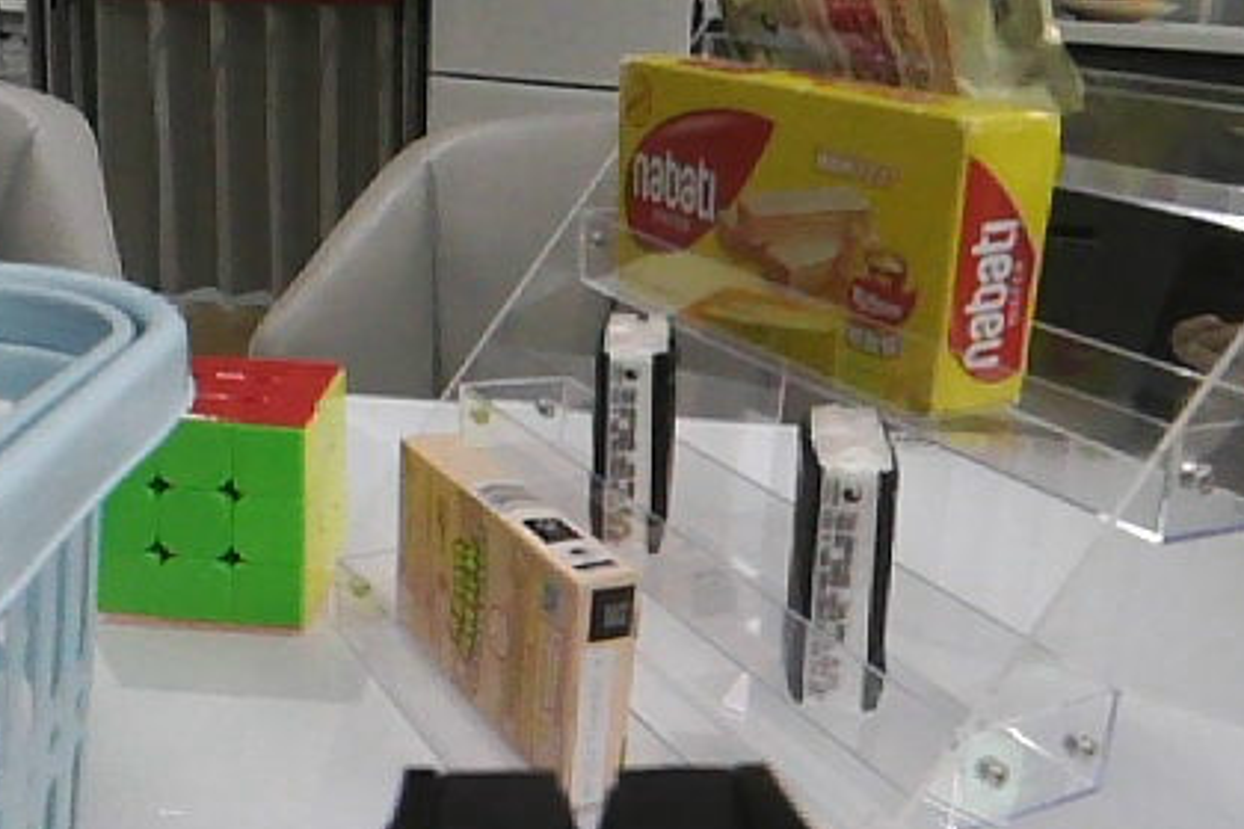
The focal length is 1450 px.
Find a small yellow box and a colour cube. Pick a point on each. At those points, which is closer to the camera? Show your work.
Small yellow box: at (845, 223), depth ~ 46.6 cm
Colour cube: at (226, 531), depth ~ 59.2 cm
Comparison: 46.6 < 59.2
Closer to the camera: small yellow box
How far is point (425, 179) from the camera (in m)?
1.109
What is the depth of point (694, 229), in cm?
54.2
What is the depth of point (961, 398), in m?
0.449
